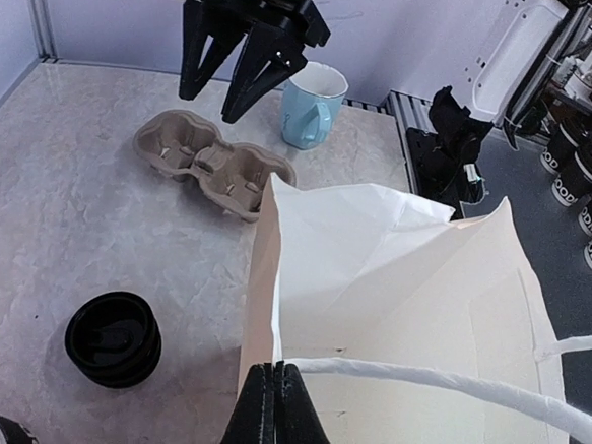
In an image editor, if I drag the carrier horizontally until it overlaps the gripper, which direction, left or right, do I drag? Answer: right
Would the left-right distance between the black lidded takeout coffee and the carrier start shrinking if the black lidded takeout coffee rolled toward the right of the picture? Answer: yes
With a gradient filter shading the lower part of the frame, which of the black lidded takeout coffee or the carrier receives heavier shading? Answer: the black lidded takeout coffee
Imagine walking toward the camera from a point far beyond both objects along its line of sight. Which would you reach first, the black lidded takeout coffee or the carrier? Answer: the carrier
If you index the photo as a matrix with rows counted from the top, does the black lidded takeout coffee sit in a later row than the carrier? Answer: yes
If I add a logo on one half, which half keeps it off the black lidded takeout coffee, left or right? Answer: right
